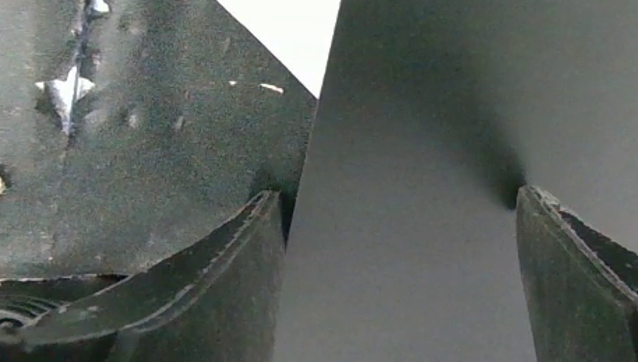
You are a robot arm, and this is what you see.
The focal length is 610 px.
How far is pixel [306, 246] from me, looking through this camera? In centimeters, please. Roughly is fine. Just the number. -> 15
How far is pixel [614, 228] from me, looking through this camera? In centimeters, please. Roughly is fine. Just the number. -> 16
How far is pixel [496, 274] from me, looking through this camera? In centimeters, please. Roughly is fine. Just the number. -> 17
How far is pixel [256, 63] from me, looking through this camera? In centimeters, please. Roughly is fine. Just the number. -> 12
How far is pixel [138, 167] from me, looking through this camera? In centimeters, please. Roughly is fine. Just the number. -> 14
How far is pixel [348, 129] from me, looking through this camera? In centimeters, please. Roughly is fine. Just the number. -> 13
